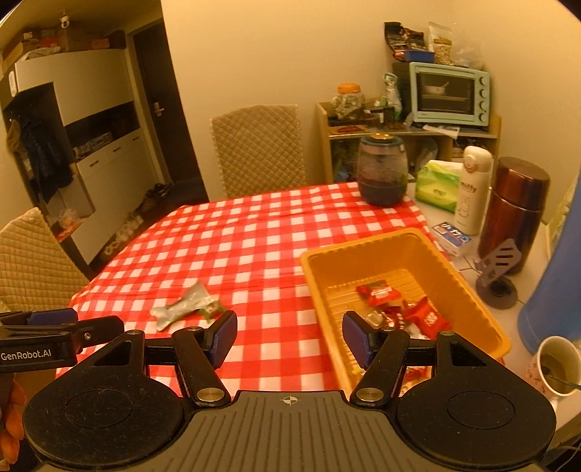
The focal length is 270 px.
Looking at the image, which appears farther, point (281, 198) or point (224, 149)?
point (224, 149)

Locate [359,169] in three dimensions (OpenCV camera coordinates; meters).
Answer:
(0.166, -0.193, 0.609)

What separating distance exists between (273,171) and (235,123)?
30.6 centimetres

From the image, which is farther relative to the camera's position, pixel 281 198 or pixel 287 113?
pixel 287 113

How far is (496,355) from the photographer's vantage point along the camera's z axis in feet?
0.73

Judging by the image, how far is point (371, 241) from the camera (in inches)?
16.76

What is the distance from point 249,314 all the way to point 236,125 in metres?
1.04

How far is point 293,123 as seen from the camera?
3.851 ft

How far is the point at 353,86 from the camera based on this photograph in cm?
110.8

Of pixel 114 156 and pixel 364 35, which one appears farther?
pixel 114 156

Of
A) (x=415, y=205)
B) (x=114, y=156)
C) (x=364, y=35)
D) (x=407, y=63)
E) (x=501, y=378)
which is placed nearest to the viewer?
(x=501, y=378)

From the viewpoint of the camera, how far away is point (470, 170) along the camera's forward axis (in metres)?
0.42

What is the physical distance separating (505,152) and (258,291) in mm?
1324

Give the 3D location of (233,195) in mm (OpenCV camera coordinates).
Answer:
(-284, -283, 1345)

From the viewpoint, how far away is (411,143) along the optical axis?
1.28 metres

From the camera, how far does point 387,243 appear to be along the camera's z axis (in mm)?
431

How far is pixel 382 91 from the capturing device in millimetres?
1213

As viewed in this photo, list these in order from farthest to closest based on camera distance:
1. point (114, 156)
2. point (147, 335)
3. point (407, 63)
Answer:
point (114, 156), point (407, 63), point (147, 335)

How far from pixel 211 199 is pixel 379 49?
133.2 centimetres

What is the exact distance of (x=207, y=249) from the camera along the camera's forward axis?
23.26 inches

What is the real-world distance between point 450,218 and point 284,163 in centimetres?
89.1

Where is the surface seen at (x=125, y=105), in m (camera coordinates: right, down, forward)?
(-1.861, -1.652, 2.341)

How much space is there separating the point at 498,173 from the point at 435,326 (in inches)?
11.13
